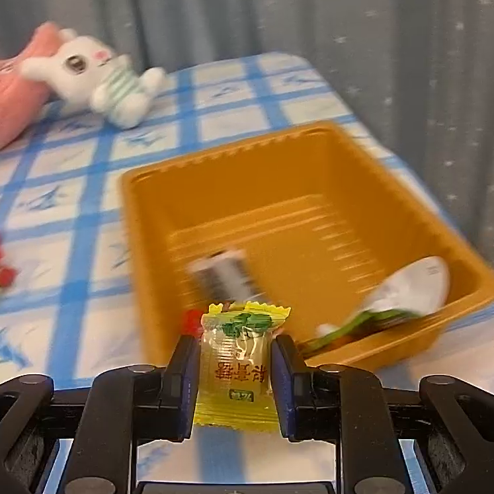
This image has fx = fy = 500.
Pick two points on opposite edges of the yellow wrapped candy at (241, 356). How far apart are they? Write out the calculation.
Actual size ≈ 3.7 cm
Endpoints: (234, 430), (247, 303)
Apparent size = sqrt((247 - 234)^2 + (430 - 303)^2) = 128 px
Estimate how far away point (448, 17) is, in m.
0.936
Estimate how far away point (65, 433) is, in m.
0.084
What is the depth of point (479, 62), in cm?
98.2
